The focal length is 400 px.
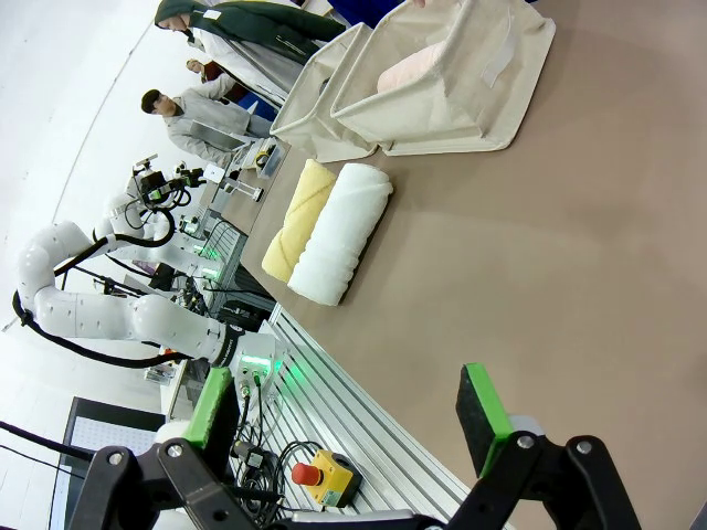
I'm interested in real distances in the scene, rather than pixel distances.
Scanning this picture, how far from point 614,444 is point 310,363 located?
29.17 inches

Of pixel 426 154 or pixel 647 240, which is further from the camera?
pixel 426 154

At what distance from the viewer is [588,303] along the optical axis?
0.280 m

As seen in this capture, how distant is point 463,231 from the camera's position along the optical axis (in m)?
0.431

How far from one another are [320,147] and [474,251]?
506 mm

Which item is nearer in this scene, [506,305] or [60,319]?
[506,305]

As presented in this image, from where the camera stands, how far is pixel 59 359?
3.662m

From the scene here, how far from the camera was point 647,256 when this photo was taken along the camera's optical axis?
0.808 ft

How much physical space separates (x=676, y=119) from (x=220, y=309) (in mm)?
2077

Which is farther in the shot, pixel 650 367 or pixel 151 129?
pixel 151 129

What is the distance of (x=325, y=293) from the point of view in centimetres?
55.7

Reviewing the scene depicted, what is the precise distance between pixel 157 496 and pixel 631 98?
439 mm

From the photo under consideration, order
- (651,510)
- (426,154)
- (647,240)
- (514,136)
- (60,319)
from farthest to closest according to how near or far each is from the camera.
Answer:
(60,319) > (426,154) > (514,136) > (647,240) > (651,510)

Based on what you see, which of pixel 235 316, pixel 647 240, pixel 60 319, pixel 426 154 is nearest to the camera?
pixel 647 240

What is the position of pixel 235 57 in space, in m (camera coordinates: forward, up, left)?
(1.842, 1.140, 0.629)

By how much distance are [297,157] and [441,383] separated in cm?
84.7

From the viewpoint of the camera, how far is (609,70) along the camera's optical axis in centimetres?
31.9

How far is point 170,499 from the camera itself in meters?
0.088

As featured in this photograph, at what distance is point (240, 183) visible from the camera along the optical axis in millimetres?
2475

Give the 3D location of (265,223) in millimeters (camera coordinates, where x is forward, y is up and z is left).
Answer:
(1074, 137, 244)

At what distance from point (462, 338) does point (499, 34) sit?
0.336m

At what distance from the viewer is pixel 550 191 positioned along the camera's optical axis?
0.346 meters

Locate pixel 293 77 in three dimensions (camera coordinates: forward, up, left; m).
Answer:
(1.865, 1.000, 0.314)
